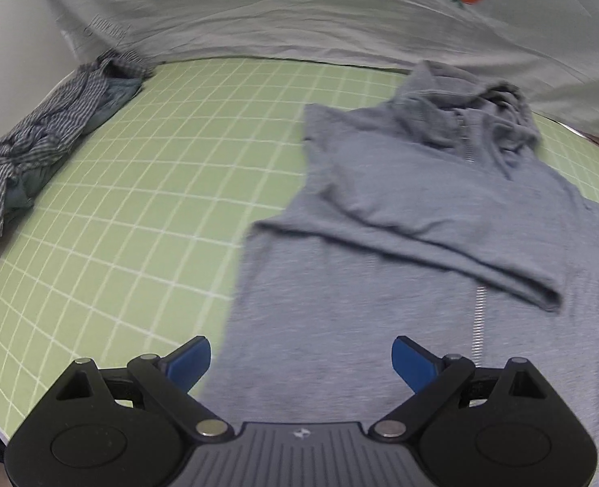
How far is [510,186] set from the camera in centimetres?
25.8

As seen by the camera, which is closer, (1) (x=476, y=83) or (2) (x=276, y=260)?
(2) (x=276, y=260)

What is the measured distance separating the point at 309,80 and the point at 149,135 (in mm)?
247

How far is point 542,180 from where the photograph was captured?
267mm

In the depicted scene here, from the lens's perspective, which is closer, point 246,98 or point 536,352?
point 536,352

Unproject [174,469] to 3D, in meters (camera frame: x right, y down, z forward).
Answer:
(-0.024, 0.042, 0.042)

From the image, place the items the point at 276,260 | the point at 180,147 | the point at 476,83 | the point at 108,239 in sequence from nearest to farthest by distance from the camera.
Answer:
the point at 276,260 < the point at 108,239 < the point at 180,147 < the point at 476,83

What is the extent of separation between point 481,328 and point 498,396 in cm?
15.7

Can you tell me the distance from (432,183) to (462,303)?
0.117 m

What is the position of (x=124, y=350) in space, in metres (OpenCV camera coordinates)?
(-0.142, 0.083, 0.204)

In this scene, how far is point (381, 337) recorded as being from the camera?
195 mm

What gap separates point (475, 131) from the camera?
0.928 ft

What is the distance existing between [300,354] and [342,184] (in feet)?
0.480

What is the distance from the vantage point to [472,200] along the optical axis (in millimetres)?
244

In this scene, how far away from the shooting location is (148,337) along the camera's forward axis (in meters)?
0.210

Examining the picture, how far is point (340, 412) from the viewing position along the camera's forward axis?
0.169 meters

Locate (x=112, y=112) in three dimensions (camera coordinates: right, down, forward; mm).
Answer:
(-324, -237, 422)

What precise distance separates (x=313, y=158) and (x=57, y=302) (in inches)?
11.77

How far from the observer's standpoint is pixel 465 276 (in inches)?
8.46

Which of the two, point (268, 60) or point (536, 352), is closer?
point (536, 352)

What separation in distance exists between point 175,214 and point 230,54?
1.314ft

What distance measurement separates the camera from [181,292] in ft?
0.760

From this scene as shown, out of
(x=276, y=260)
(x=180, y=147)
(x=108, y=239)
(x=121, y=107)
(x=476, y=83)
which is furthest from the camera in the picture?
(x=121, y=107)
